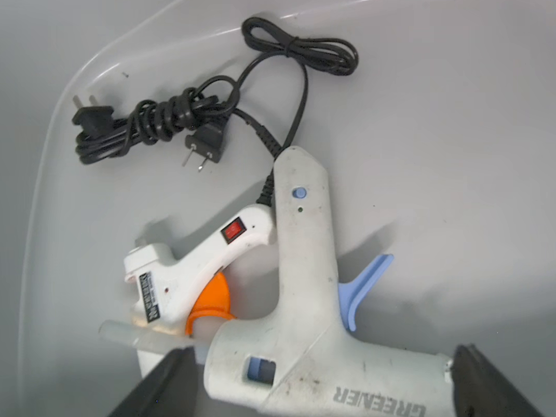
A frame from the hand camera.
A tight bounding box around the orange trigger at <214, 296> must grow to also include the blue trigger at <351, 297>. Which side edge has to be pushed outward, the left or right one?
Answer:
Right.
To help someone find the blue trigger at <351, 297>, should I tell them to look right of the orange trigger at <214, 296> in the image?
Answer:
Yes.
